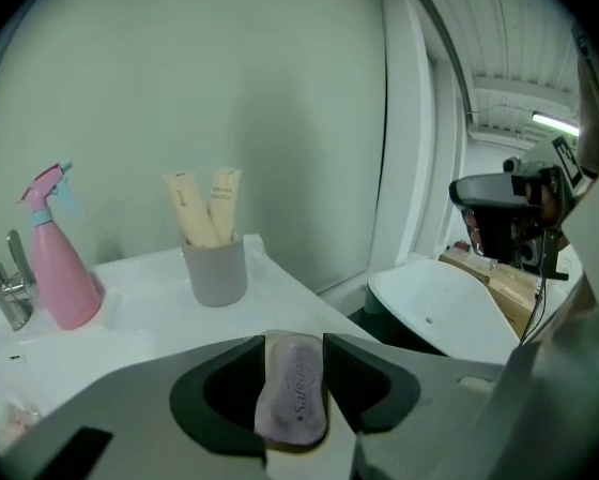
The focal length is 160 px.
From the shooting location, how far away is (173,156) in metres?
0.300

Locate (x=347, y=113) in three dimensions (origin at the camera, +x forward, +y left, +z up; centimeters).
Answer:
(57.1, -19.8, 53.1)

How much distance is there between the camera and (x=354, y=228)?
798 millimetres

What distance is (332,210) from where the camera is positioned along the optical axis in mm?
666

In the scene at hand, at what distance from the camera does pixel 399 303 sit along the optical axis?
53.4 cm

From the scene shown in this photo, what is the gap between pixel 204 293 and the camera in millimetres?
195

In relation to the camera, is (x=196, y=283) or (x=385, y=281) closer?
(x=196, y=283)

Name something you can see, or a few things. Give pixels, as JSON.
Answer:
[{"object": "ceiling strip lamp", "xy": [555, 122]}]

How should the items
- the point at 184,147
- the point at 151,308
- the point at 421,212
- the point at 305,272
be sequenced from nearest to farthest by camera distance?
1. the point at 151,308
2. the point at 184,147
3. the point at 305,272
4. the point at 421,212

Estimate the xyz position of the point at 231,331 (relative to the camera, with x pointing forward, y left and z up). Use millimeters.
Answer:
(170, 83, -111)

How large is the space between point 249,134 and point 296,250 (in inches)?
16.29

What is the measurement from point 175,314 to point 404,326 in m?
0.522

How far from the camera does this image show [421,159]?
0.703 metres

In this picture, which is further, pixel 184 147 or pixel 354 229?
pixel 354 229

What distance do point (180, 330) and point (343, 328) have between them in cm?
20.4

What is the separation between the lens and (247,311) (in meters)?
0.205

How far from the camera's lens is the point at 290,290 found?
234mm

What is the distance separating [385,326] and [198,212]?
563 mm
